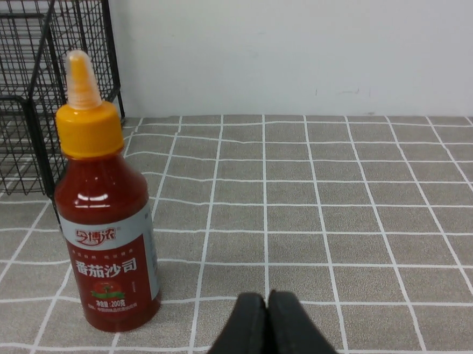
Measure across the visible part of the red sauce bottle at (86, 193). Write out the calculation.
Actual span ≈ 5.1 cm
Edge pixels: (55, 201), (145, 180)
Span in the image = √((145 − 55)² + (201 − 180)²) = 92 px
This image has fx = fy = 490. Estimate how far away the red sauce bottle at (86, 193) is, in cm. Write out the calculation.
Distance from the camera = focal length × actual span ÷ span in the image = 490 × 5.1 ÷ 92 = 27.2 cm
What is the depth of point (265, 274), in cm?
36.9
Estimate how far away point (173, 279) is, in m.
0.363
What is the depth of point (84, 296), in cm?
31.1
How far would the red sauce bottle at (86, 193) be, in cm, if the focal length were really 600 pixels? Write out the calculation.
Distance from the camera = focal length × actual span ÷ span in the image = 600 × 5.1 ÷ 92 = 33.3 cm
